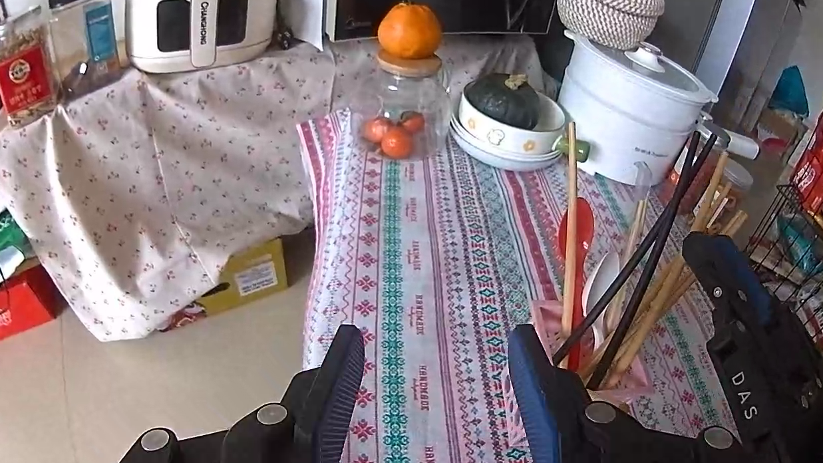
Query: Where would you grab the pink utensil holder at (634, 382), its right or left side, to pull it in toward the middle of the image?
Result: left
Query: Poking the white pot at (631, 102) so it moves toward the image's vertical centre line: left or right side?
Result: right
Query: If the arm drove the camera straight at either of the white spoon at (601, 275) or the squash at the same speed, which would leave less time to stop before impact?
Result: the white spoon
